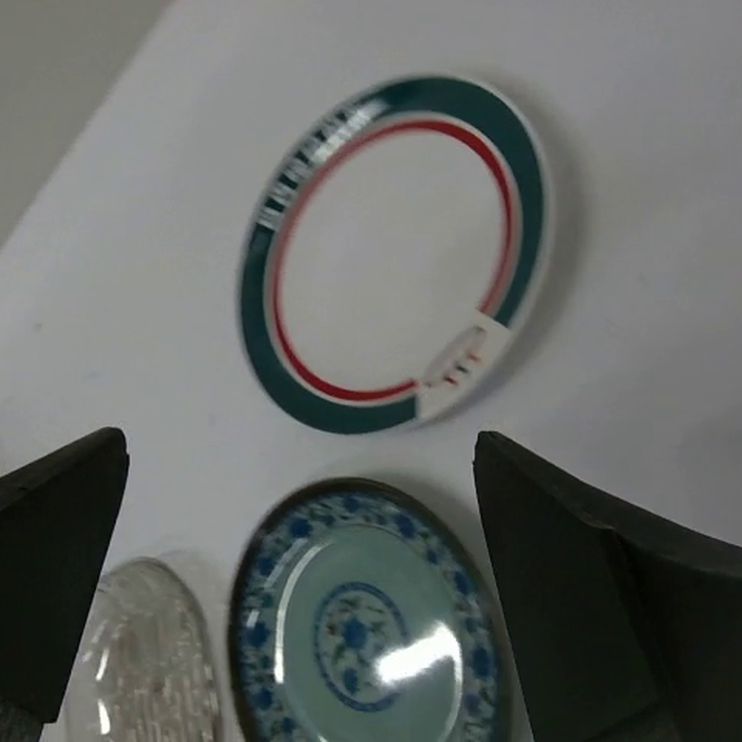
In this image, the teal-blue plate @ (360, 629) sits on the gripper's right.
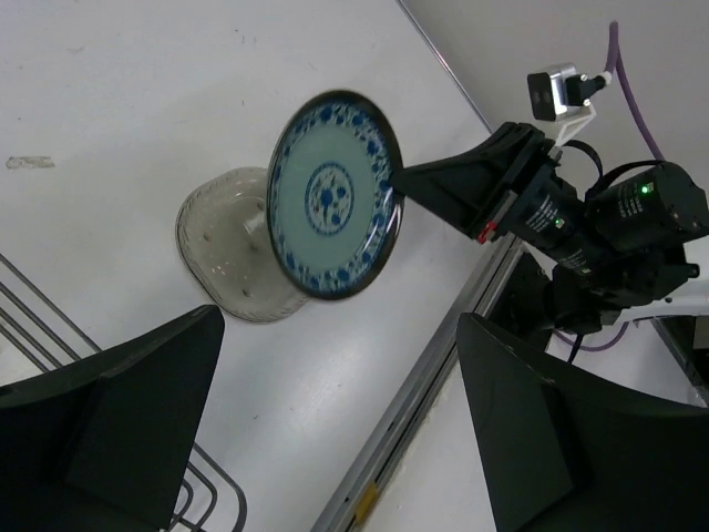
In this image, the blue patterned plate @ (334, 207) sits on the gripper's left.
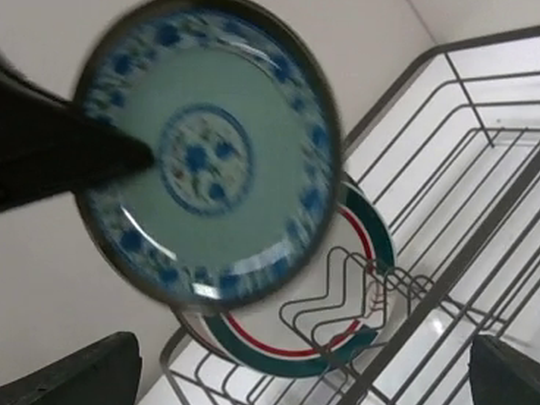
In this image, the teal-blue plate @ (201, 75) sits on the gripper's left.
